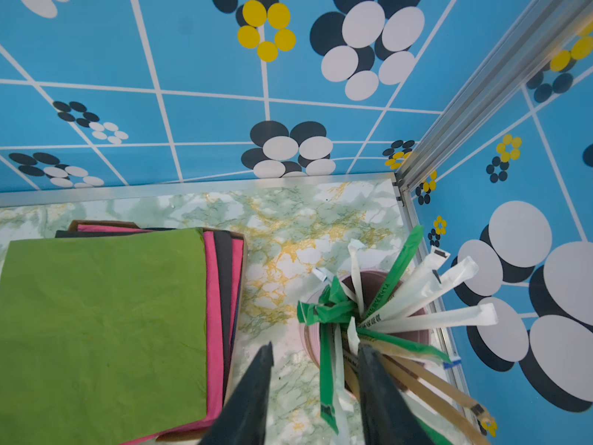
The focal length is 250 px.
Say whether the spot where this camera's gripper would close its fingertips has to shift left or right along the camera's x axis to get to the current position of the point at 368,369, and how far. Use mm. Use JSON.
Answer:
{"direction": "right", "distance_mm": 17}

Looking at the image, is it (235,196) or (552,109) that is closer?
(552,109)

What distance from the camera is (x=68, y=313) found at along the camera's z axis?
28.4 cm

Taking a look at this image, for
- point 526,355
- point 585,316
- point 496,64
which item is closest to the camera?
point 585,316

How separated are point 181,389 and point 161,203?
0.243 m

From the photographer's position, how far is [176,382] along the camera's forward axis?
0.281 m

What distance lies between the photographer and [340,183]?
17.37 inches

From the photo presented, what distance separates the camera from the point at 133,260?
31.2 centimetres

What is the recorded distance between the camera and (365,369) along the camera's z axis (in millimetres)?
80

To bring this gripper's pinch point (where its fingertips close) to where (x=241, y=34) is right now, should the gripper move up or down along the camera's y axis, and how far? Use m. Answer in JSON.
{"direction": "up", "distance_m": 0.215}

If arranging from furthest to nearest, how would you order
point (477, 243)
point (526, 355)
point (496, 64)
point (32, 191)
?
point (32, 191) > point (477, 243) > point (526, 355) > point (496, 64)

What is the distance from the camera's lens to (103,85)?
27.1 centimetres

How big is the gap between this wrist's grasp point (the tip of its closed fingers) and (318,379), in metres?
0.286

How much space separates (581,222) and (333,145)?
304mm

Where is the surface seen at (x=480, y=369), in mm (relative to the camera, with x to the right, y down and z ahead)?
(282, 211, 364)

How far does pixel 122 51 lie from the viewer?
9.47 inches

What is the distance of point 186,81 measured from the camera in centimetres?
27.4

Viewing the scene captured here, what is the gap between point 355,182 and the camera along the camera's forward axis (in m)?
0.445

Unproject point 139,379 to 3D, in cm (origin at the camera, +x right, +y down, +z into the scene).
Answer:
(-16.2, 15.2, 27.6)

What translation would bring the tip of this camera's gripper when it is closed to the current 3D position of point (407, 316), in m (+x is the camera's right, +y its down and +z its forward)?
(0.094, 0.032, 0.124)

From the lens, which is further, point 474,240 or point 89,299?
point 474,240

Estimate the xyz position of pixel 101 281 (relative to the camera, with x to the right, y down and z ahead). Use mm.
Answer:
(-218, 62, 299)

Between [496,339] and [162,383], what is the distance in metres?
0.428

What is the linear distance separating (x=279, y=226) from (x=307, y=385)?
0.697 feet

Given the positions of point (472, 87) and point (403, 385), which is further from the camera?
point (472, 87)

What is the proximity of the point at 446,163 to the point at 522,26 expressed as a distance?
19.4 cm

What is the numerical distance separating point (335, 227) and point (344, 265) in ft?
0.200
